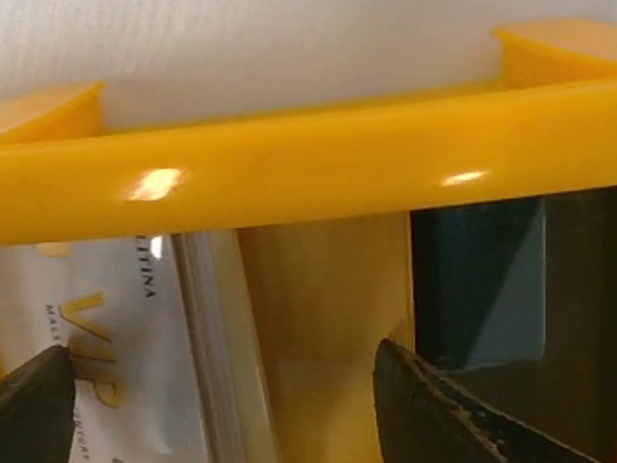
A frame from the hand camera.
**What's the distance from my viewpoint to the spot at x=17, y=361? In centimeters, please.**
about 14.8 centimeters

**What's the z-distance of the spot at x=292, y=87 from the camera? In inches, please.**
about 5.8 inches

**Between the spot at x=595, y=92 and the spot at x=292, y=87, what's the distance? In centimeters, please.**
about 8.0 centimeters

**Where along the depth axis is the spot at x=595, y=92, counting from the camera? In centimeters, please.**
about 7.7 centimeters

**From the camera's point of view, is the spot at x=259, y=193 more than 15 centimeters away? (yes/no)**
no

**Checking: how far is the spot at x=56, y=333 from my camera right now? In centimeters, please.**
about 14.2 centimeters

